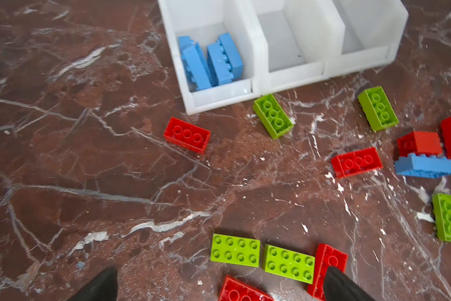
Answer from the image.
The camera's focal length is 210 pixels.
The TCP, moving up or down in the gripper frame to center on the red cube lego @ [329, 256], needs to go 142 millimetres down.
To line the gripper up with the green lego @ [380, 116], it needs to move 264 millimetres to the right.
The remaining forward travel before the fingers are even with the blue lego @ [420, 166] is 205 millimetres.
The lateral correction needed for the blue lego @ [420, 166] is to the right.
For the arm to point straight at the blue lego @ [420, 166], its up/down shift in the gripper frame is 55 millimetres down.
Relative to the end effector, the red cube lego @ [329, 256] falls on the right.
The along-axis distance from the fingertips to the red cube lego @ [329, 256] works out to 131 millimetres.
